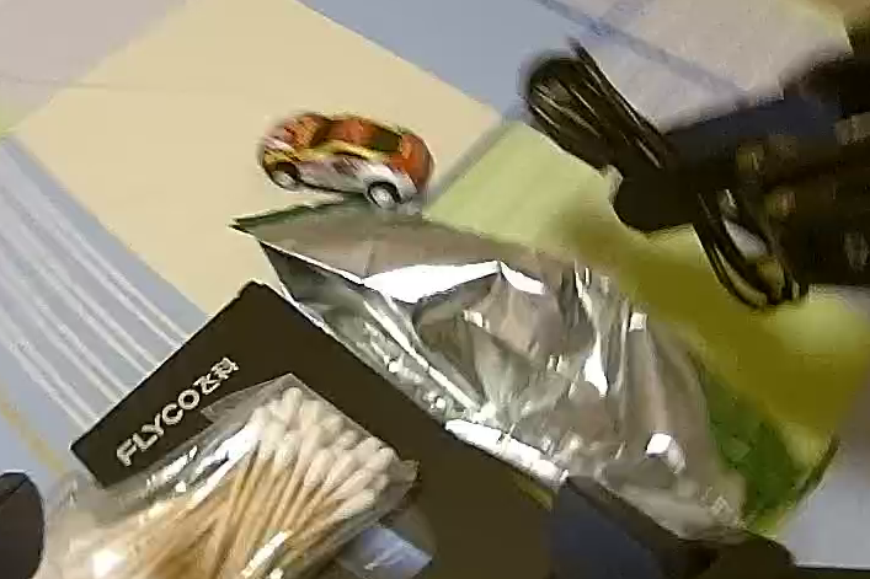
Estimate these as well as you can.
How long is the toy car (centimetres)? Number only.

6.6

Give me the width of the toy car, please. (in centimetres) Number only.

2.8

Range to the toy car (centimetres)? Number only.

34.6

